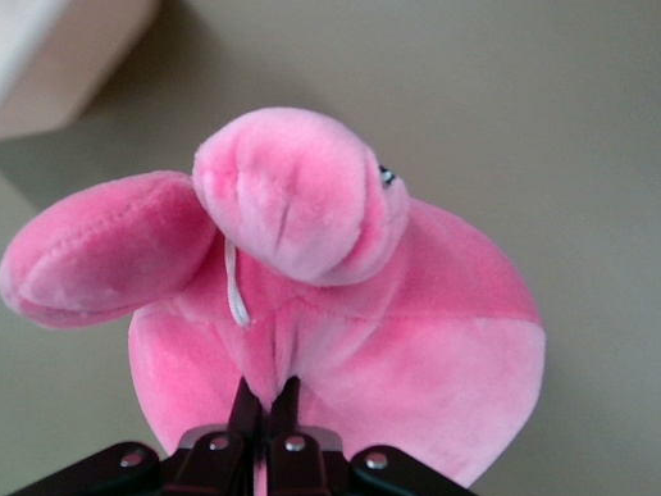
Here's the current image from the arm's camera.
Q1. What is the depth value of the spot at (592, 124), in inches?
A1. roughly 14.3 inches

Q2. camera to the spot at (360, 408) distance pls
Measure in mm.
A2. roughly 157 millimetres

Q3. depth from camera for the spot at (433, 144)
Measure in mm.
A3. roughly 386 millimetres

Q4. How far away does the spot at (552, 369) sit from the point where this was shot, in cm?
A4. roughly 42.0 centimetres

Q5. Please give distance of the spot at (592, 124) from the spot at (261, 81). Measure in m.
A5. roughly 0.252 metres

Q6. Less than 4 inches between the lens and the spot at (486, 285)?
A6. no

